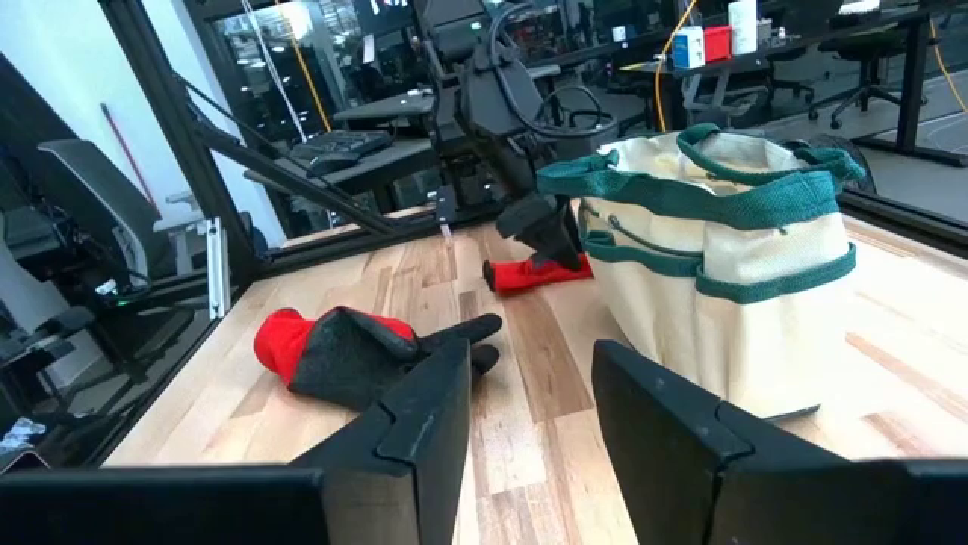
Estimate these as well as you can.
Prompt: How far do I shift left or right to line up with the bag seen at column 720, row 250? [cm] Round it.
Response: Relative to the jaws, the side-to-side position of the bag seen at column 720, row 250 is 10 cm right.

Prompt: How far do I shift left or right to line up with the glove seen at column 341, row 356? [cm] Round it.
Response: Relative to the jaws, the side-to-side position of the glove seen at column 341, row 356 is 14 cm left.

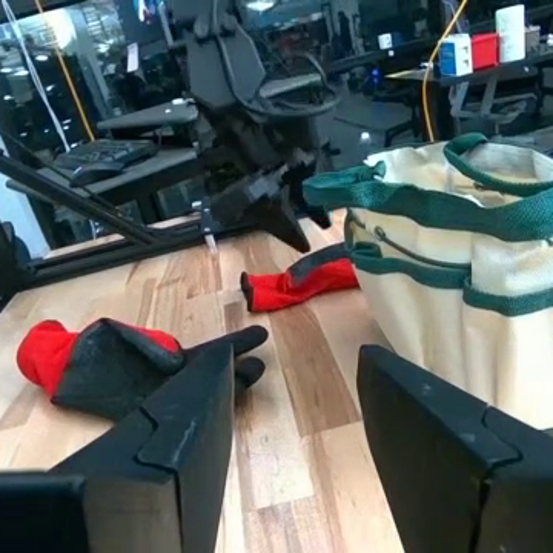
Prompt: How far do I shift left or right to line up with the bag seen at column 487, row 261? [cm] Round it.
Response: Relative to the jaws, the side-to-side position of the bag seen at column 487, row 261 is 10 cm right.

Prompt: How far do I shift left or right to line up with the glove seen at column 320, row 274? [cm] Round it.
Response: Relative to the jaws, the side-to-side position of the glove seen at column 320, row 274 is 6 cm right.

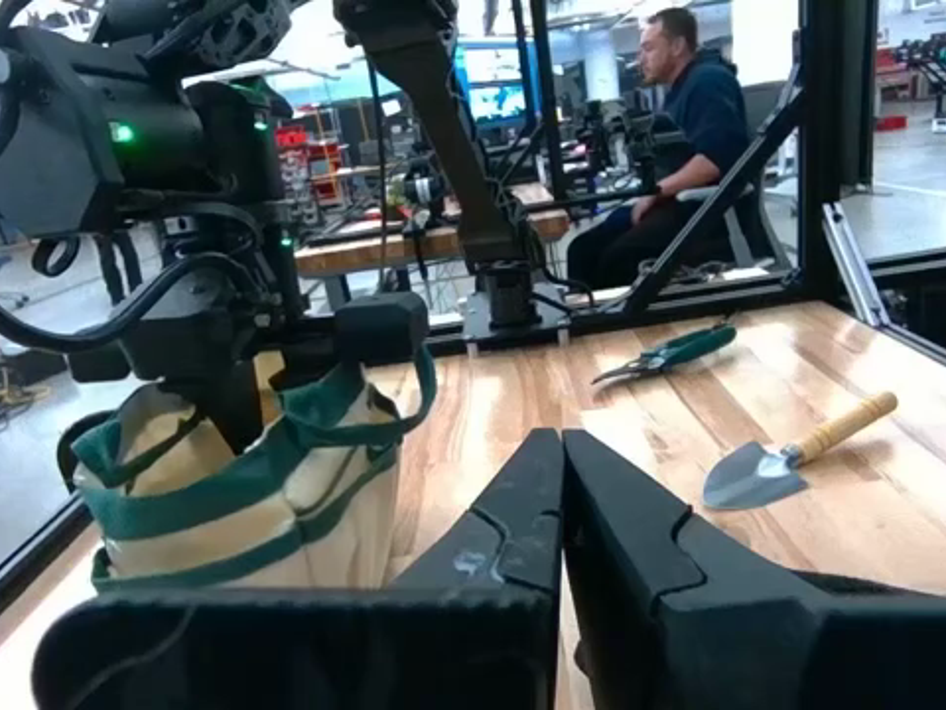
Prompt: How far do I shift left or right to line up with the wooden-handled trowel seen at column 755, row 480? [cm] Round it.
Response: Relative to the jaws, the side-to-side position of the wooden-handled trowel seen at column 755, row 480 is 17 cm right.

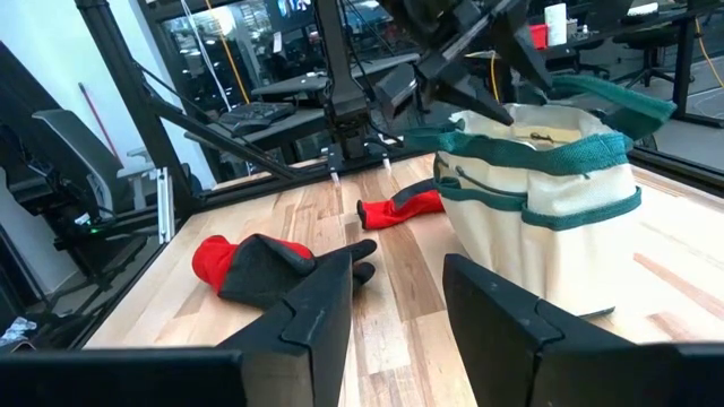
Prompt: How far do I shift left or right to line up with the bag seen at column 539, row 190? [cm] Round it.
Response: Relative to the jaws, the side-to-side position of the bag seen at column 539, row 190 is 10 cm right.

